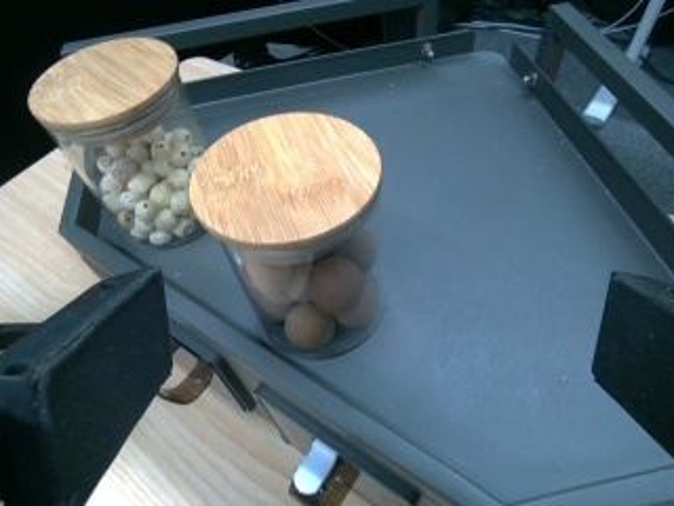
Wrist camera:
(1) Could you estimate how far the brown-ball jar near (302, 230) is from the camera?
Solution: ~13.9 cm
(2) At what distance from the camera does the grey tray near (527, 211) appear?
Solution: ~24.4 cm
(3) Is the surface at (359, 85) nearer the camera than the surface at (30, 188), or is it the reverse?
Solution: The surface at (359, 85)
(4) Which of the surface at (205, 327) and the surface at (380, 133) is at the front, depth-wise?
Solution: The surface at (205, 327)
